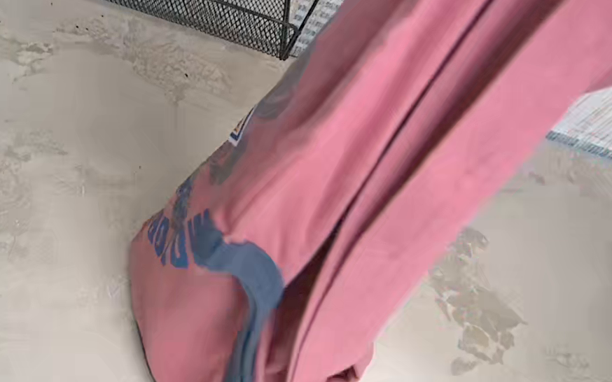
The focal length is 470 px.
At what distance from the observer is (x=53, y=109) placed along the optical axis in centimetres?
44.0

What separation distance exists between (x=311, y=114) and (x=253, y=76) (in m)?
0.420

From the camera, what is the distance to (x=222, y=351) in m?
0.286

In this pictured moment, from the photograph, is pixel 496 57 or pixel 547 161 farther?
pixel 547 161

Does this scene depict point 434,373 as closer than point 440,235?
No

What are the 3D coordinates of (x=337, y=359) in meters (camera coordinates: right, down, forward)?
(0.013, 0.082, 0.261)

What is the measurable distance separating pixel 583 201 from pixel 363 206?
0.616 meters

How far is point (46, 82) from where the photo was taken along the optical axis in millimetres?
453

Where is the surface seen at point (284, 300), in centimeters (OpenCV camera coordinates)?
(-1.3, 5.0, 23.6)

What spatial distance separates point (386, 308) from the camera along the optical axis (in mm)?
239

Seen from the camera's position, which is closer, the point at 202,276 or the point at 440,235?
the point at 440,235

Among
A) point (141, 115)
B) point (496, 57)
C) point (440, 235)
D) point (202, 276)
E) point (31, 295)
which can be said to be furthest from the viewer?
point (141, 115)

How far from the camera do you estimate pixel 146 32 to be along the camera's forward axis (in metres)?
0.550

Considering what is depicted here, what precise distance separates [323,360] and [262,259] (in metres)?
0.071

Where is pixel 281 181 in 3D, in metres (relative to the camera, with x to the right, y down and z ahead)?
(-0.012, -0.004, 0.195)

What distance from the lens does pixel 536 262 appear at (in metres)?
0.628

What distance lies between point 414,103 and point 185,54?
0.441 m

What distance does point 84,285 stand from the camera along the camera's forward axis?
0.373m

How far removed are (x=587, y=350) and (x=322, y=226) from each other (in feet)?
1.624

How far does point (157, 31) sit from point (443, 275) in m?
0.420

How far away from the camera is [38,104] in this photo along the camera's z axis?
0.436 m

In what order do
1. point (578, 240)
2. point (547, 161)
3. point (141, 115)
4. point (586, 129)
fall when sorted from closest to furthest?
point (141, 115)
point (578, 240)
point (547, 161)
point (586, 129)

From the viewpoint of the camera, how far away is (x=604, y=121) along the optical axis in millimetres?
788
